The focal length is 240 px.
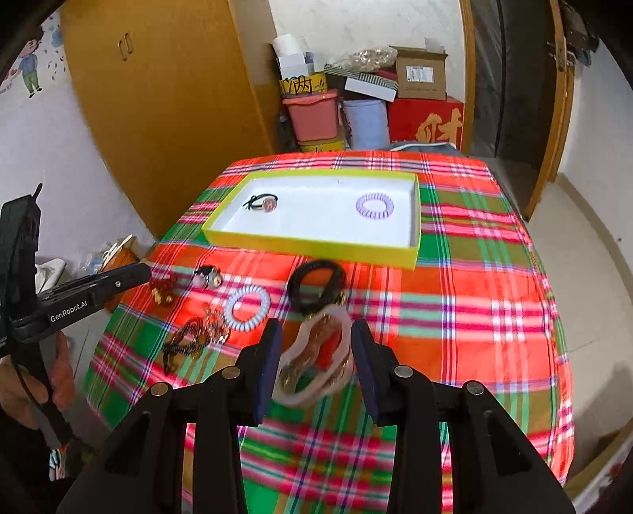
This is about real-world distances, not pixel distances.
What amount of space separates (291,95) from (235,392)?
3.481ft

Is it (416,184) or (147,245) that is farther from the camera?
(147,245)

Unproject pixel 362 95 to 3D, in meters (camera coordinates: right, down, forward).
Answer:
(0.202, -0.712, 0.824)

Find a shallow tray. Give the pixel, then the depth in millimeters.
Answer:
(317, 243), 265 millimeters

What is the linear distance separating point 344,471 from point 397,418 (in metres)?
0.129

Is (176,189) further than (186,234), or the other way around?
(176,189)

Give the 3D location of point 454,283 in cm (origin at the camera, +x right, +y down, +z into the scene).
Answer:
(14.7, 1.9, 22.5)

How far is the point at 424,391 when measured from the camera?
0.067 metres

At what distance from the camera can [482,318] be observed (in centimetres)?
19.4

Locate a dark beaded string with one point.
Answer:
[190,342]

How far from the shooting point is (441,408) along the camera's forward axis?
0.063 m

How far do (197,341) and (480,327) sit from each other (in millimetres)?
291

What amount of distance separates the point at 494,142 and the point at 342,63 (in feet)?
4.298

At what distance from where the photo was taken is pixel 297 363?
18.6cm

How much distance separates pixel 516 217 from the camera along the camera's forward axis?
266mm

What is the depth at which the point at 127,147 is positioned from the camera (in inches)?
27.83

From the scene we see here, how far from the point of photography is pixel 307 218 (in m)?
0.332

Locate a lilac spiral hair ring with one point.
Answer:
(375, 206)

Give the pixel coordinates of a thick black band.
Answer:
[317,289]

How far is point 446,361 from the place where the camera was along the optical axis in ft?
0.586

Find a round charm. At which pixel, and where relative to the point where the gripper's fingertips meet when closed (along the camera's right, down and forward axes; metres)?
(267, 203), offset (-0.072, -0.128, 0.221)

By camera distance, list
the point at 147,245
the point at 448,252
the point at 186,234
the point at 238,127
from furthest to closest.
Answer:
the point at 147,245 > the point at 238,127 > the point at 186,234 > the point at 448,252

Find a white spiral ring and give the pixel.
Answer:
(247, 307)
